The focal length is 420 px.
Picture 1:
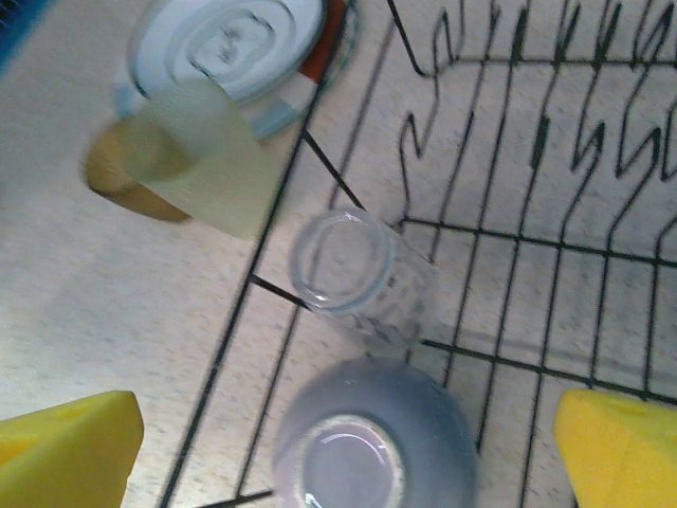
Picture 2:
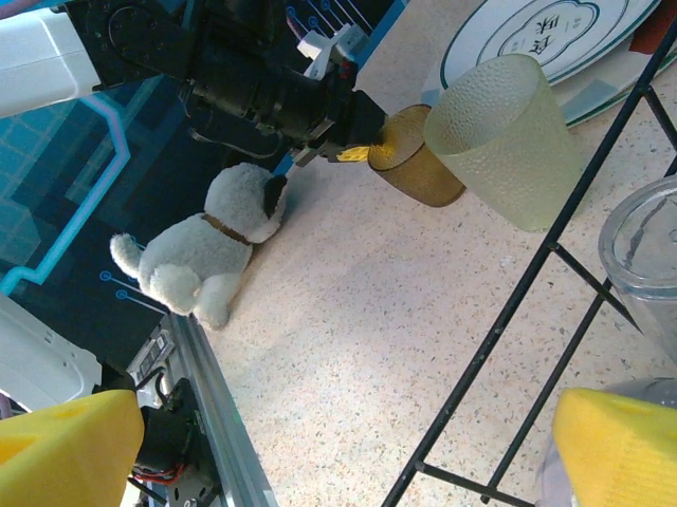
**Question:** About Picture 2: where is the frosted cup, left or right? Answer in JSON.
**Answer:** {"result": "right"}

